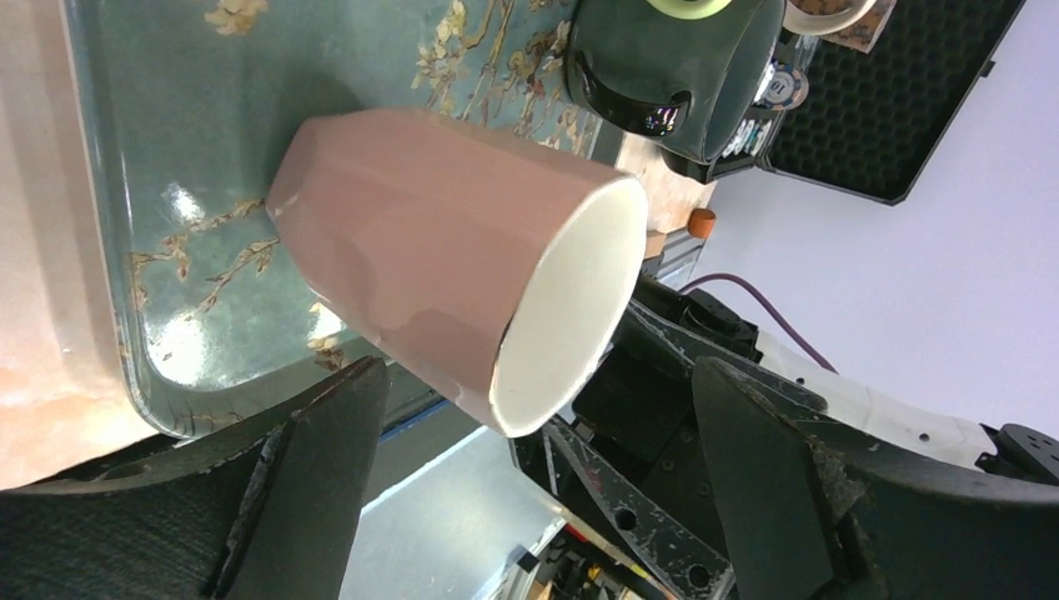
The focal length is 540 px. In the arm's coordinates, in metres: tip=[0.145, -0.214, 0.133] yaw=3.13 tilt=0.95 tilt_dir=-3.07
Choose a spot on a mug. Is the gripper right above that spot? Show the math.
Mug: pixel (465, 234)
Going straight down, the gripper lands at: (279, 218)
Offset right in the image ≈ 0.003 m
Offset up in the image ≈ 0.035 m, after correcting for the viewing angle (in raw pixels, the point is below the landing spot)
Image right, in the arm's axes = (cos(yaw), sin(yaw)) = (cos(3.13), sin(3.13)) = (-1.000, 0.012)
Image up, in the arm's axes = (-sin(yaw), cos(yaw)) = (-0.012, -1.000)
Move = offset right × image right + offset up × image up = 0.003 × (-1.000, 0.012) + 0.035 × (-0.012, -1.000) = (-0.003, -0.035) m
New position = tip + move = (0.145, -0.214) + (-0.003, -0.035) = (0.142, -0.249) m
Distance to move = √((-0.003)² + (-0.035)²) = 0.035 m
Lined up (within 0.02 m)? 0.035 ≥ 0.02, so no
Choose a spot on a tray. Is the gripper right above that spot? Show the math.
Tray: pixel (204, 78)
Going straight down, the gripper lands at: (279, 218)
Offset right in the image ≈ -0.006 m
Offset up in the image ≈ 0.055 m
Image right, in the arm's axes = (cos(yaw), sin(yaw)) = (cos(3.13), sin(3.13)) = (-1.000, 0.012)
Image up, in the arm's axes = (-sin(yaw), cos(yaw)) = (-0.012, -1.000)
Move = offset right × image right + offset up × image up = -0.006 × (-1.000, 0.012) + 0.055 × (-0.012, -1.000) = (0.005, -0.055) m
New position = tip + move = (0.145, -0.214) + (0.005, -0.055) = (0.150, -0.269) m
Distance to move = √(0.005² + (-0.055)²) = 0.055 m
Lined up (within 0.02 m)? 0.055 ≥ 0.02, so no
